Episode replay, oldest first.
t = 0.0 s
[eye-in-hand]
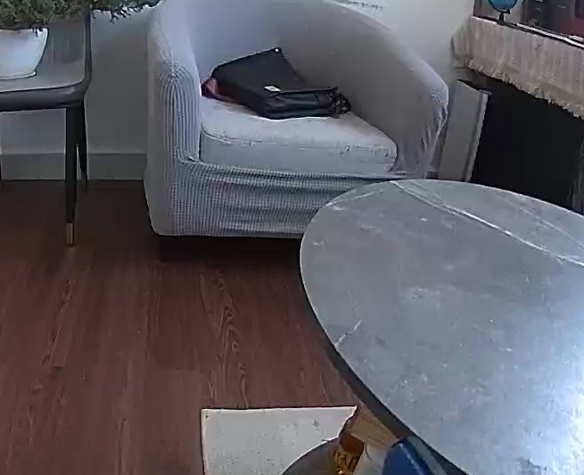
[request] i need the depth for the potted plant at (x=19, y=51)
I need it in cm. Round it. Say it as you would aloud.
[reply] One hundred twenty-five centimetres.
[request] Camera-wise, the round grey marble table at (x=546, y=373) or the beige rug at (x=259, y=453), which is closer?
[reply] The round grey marble table.
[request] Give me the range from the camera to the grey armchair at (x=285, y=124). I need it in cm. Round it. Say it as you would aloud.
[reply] One hundred thirty-two centimetres.
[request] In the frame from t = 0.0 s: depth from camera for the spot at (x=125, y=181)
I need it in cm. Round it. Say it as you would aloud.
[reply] One hundred eighty-one centimetres.
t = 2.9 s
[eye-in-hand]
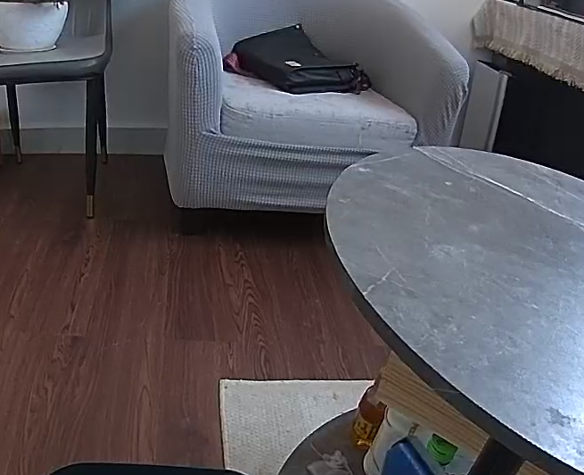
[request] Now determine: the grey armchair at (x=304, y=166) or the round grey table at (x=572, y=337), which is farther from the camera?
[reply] The grey armchair.
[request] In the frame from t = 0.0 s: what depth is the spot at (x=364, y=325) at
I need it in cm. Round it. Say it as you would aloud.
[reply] Thirty-four centimetres.
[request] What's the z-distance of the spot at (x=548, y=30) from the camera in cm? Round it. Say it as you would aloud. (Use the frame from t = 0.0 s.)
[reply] One hundred seventy-two centimetres.
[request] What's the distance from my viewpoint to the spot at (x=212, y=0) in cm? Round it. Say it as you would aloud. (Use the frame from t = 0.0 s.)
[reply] One hundred forty-nine centimetres.
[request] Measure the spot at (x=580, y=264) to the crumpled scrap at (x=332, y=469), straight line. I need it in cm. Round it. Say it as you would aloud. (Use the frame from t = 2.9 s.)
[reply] Forty-one centimetres.
